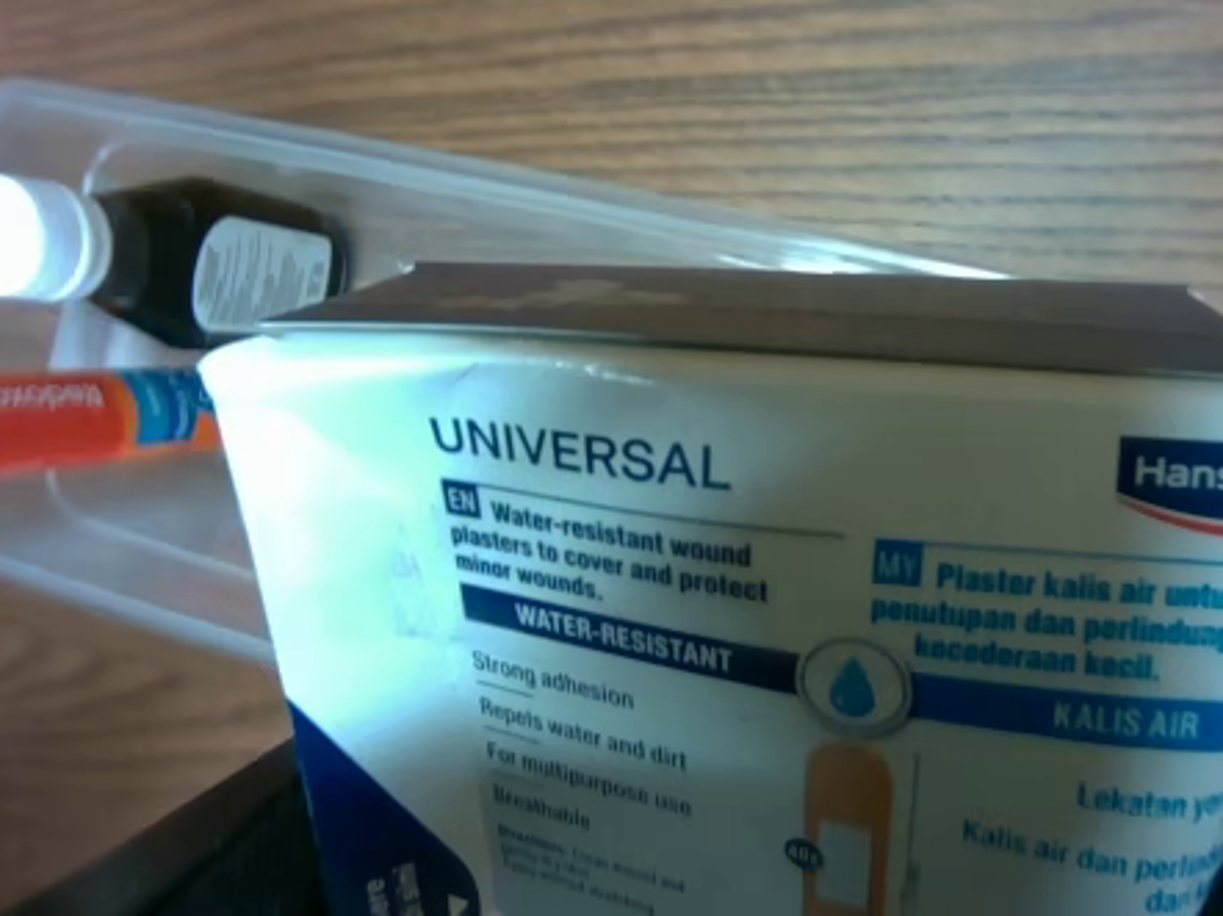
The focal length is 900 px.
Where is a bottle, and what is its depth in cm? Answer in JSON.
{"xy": [200, 255], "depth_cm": 25.7}
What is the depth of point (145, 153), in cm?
25.3
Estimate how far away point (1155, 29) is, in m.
0.27
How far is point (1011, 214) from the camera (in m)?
0.28
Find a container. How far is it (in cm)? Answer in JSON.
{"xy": [114, 538], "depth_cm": 35.3}
